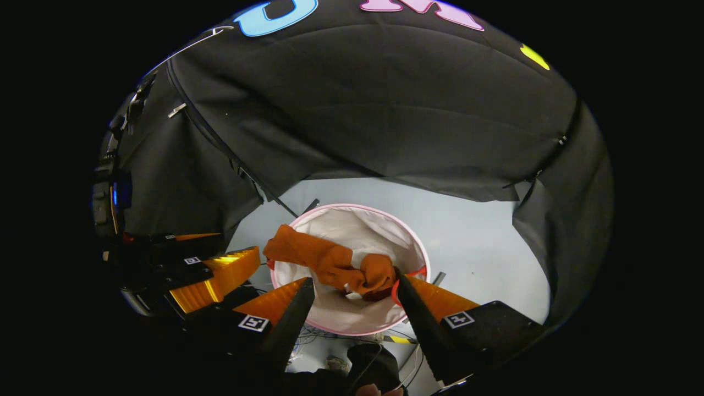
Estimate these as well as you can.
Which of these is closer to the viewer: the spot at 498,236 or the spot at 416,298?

The spot at 416,298.

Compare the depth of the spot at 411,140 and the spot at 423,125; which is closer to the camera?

The spot at 423,125.

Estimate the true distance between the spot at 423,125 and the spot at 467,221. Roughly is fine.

506 mm.

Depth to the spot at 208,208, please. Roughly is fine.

836 mm.

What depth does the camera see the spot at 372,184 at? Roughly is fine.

906 mm.

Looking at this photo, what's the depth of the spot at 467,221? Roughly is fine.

676 mm.

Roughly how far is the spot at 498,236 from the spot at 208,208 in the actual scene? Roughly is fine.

1602 mm.

